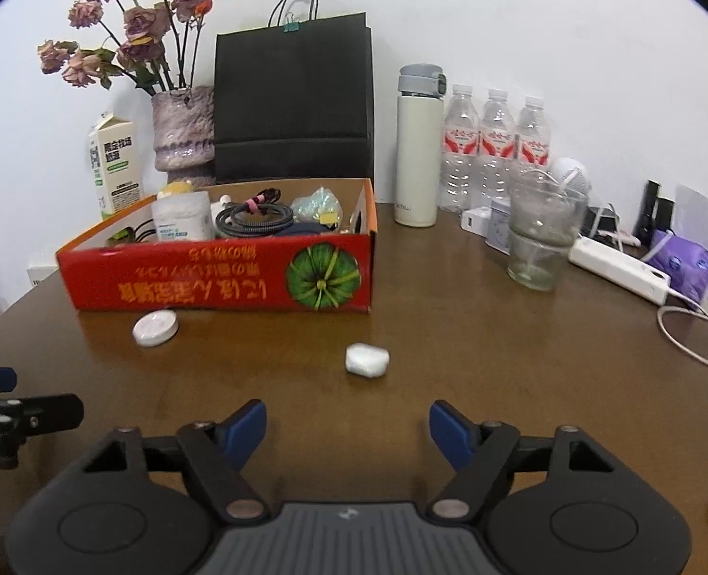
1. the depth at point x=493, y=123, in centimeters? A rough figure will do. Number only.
50
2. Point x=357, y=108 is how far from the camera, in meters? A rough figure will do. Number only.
0.46
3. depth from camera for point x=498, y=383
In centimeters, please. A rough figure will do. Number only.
22
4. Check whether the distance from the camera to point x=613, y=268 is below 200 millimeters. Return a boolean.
false
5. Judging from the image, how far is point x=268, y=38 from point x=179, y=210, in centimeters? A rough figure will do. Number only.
32
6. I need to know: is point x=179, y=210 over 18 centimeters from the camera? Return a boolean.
true
